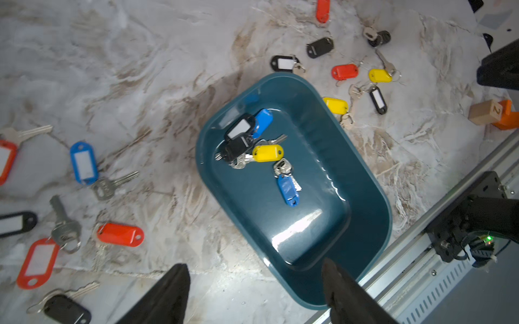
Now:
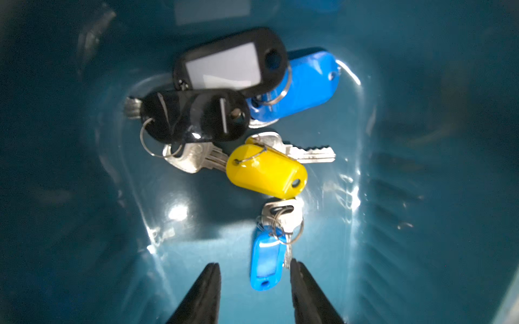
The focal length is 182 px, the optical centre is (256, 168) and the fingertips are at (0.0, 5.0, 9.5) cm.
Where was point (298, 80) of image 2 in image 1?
[260, 120]
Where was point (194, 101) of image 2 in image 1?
[234, 142]
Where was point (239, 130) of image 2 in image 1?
[250, 143]
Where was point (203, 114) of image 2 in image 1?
[238, 144]
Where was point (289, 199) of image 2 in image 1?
[281, 159]
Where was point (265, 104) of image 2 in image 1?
[254, 132]
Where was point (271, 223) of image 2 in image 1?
[279, 172]
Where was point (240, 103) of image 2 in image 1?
[247, 135]
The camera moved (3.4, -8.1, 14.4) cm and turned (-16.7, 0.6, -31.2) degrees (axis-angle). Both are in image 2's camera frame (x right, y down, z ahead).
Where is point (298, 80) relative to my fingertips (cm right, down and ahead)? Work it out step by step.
Match in image 1: (260, 120)
Lens distortion: small, but non-square pixels can throw off triangulation
Depth ≈ 8.1 cm
Right of the camera ≈ 1.8 cm
Down from the camera ≈ -3.7 cm
From the fingertips = (right, down, depth) - fingertips = (1.8, -3.7, 8.1) - (0.0, 5.0, 9.5) = (1.8, -8.7, -1.4) cm
Would the fingertips close on that exact spot? no
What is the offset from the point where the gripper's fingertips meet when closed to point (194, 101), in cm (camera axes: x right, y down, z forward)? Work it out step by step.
Match in image 1: (234, 142)
Lens distortion: small
Without the rotation = (234, 142) rotated by (16.7, -0.6, 31.2) degrees = (263, 77)
Disparity in x = 263 - 194 = 69 px
Pixels from centre = 263 - 256 = 7 px
Depth = (focal length * move right - pixels from centre * move ahead) / disparity = (182 * 3.4 - 7 * 14.4) / 69 = (618.8 - 100.8) / 69 = 518 / 69 = 7.5 cm
Right of the camera ≈ -2.6 cm
Down from the camera ≈ -2.6 cm
From the fingertips = (right, down, depth) - fingertips = (-2.6, -2.6, 7.5) - (0.0, 5.0, 9.5) = (-2.6, -7.6, -2.0) cm
Would the fingertips close on that exact spot? no
